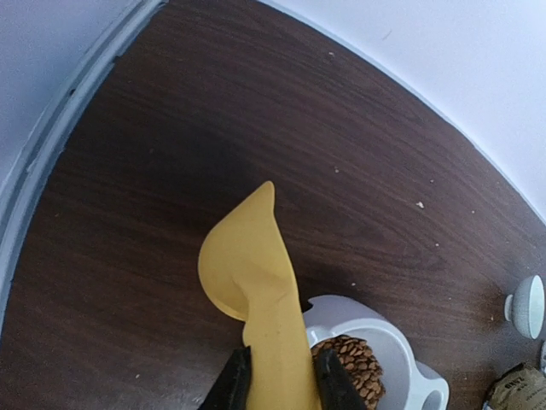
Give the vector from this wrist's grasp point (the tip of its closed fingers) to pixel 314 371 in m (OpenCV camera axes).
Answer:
(0.010, -0.001, -0.009)

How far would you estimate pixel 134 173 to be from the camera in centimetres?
19.9

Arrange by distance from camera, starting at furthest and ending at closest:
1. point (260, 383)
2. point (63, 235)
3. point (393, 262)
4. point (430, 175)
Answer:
1. point (430, 175)
2. point (393, 262)
3. point (63, 235)
4. point (260, 383)

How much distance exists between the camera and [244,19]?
0.900 feet

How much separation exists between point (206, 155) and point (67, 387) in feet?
0.70

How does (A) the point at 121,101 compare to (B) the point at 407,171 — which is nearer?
(A) the point at 121,101

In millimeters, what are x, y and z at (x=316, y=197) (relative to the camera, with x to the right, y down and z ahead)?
(32, -15, 260)

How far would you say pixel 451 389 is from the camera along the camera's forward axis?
293 millimetres

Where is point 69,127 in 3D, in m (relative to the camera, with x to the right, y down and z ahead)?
(-0.170, -0.069, 0.182)

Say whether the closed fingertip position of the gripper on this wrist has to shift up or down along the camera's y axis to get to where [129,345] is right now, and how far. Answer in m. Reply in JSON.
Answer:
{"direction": "down", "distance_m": 0.041}

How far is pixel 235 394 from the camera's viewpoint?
0.219ft

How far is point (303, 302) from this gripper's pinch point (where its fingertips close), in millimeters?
143

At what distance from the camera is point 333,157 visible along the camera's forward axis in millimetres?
279

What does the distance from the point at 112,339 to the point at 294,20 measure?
1.266 ft

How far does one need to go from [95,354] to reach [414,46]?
1.602ft

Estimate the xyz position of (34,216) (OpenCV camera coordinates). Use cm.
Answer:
(-18.2, 0.2, 15.9)

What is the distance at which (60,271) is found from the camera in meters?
0.16

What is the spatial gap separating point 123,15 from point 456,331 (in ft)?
1.77

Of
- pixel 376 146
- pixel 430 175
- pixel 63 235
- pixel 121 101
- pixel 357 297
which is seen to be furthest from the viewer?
pixel 430 175

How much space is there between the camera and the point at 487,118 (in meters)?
0.39

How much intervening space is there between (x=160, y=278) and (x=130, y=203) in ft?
0.20

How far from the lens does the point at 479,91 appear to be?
1.146ft

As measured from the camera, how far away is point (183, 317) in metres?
0.19

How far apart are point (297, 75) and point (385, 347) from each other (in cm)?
27.9

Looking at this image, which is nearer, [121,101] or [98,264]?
[98,264]

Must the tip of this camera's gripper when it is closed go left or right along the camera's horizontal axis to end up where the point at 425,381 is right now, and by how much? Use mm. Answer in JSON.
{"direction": "right", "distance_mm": 131}

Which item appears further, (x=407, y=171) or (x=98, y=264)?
(x=407, y=171)
